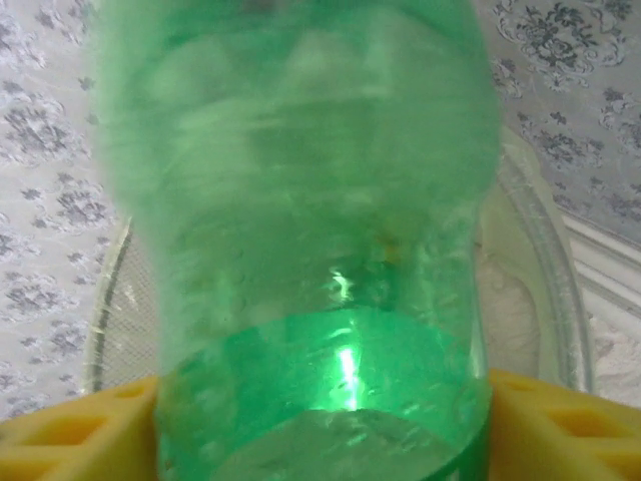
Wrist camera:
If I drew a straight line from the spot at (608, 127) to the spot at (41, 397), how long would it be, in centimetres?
64.5 cm
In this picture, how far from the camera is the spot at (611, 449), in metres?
0.058 m
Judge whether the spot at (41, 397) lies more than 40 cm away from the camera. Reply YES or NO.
YES
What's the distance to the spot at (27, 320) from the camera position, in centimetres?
42.6 cm
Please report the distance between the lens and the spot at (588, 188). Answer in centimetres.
33.2 cm
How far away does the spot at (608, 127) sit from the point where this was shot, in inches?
9.2 in
